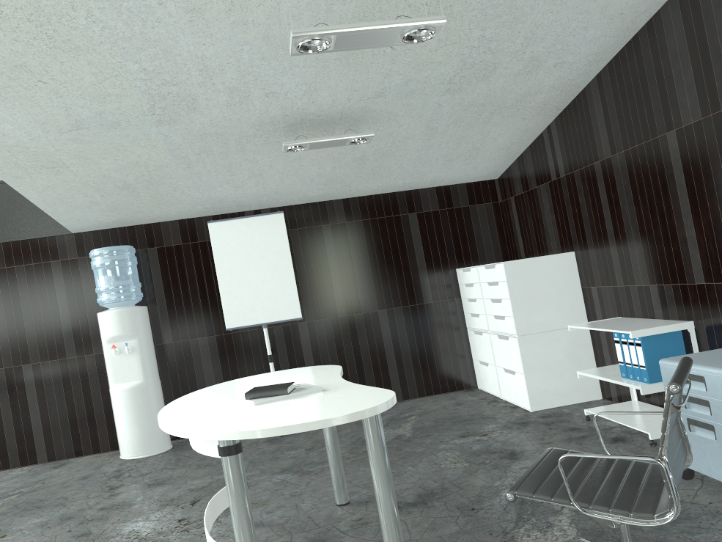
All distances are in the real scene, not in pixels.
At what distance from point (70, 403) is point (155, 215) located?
6.04ft

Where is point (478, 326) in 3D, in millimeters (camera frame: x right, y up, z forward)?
(1061, -498, 5888)

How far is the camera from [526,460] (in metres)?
3.84

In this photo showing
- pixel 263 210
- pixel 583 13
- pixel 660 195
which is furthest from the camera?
pixel 263 210

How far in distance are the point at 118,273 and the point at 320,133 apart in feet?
7.21

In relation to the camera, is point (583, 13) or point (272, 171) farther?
point (272, 171)

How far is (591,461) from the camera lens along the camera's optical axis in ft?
7.90

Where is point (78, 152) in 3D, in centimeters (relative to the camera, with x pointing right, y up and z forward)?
(-182, 77, 418)

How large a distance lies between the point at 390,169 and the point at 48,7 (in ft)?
10.7

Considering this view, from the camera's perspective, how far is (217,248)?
5.63 m

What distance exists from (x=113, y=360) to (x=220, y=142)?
223 cm

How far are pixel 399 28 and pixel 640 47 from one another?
205 centimetres

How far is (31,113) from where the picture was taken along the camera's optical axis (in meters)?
3.59

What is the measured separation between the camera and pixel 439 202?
20.7 feet

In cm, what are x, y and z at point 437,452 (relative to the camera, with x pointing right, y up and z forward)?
(50, -119, 427)

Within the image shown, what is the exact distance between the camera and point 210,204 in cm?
571

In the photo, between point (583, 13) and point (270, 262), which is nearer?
point (583, 13)

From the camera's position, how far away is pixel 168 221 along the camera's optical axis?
19.5ft

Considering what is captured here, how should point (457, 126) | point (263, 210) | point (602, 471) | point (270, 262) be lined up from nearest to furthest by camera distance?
point (602, 471) → point (457, 126) → point (270, 262) → point (263, 210)

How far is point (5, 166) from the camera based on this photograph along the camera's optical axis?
4.20 meters

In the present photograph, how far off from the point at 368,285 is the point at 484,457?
2485 mm

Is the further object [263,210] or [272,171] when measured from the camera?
[263,210]

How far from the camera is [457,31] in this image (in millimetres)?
3517
